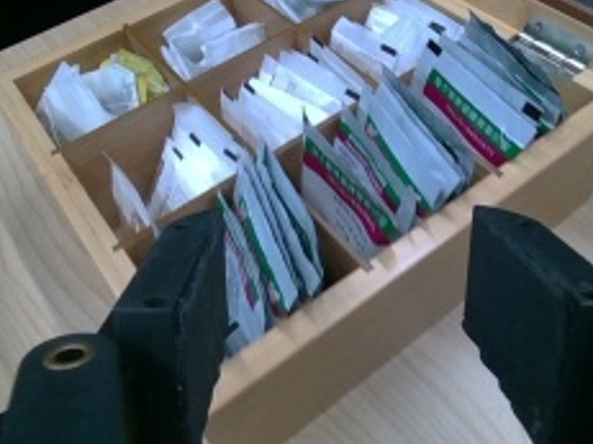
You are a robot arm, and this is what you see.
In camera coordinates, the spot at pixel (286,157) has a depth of 24.7 cm.
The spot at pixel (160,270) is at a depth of 8.2 cm.
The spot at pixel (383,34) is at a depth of 29.7 cm.
